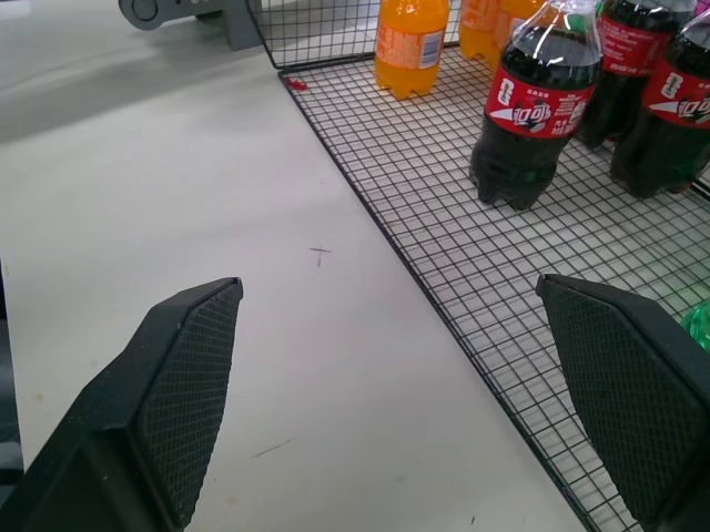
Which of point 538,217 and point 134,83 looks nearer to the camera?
point 538,217

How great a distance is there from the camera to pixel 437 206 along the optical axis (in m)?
0.335

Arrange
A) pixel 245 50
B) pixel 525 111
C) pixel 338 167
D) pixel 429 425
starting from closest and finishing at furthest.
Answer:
pixel 429 425 → pixel 525 111 → pixel 338 167 → pixel 245 50

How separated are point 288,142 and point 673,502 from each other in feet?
1.176

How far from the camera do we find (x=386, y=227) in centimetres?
31.5

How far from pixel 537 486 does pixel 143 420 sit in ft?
0.681

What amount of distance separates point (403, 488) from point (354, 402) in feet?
0.155

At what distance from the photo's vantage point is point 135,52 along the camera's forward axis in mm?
468

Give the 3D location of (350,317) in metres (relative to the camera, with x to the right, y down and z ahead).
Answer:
(0.001, 0.031, 0.265)

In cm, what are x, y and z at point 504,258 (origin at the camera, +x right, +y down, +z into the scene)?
(10.7, -0.5, 30.3)

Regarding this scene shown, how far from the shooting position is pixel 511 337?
0.854 ft

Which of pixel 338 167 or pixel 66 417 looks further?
pixel 338 167

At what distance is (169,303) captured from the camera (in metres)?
0.081

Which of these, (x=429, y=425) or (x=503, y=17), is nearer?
(x=429, y=425)

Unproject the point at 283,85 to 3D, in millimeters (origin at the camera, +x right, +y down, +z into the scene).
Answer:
(-66, -180, 438)

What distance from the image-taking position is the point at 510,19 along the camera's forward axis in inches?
16.09

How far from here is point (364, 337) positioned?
0.841 feet

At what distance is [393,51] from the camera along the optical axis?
39.8 cm

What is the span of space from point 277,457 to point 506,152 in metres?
0.240

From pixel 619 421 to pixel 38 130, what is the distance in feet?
1.490

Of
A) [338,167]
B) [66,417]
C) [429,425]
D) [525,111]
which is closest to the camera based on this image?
[66,417]

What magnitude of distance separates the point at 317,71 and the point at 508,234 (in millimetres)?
276

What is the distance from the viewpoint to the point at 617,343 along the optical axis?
0.240 feet
